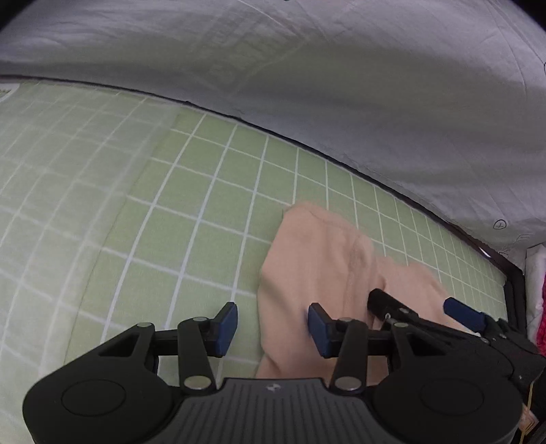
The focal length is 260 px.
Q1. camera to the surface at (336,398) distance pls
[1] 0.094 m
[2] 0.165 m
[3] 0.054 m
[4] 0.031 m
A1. [3]

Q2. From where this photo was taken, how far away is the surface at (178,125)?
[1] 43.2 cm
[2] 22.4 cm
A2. [2]

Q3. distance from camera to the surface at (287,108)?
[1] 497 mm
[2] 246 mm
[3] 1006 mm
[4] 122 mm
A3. [2]

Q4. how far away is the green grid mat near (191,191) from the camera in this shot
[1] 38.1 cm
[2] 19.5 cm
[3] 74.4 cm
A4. [2]

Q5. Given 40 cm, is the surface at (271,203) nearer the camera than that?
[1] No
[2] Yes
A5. [2]

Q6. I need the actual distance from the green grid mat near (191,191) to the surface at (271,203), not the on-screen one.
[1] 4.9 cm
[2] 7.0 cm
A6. [2]

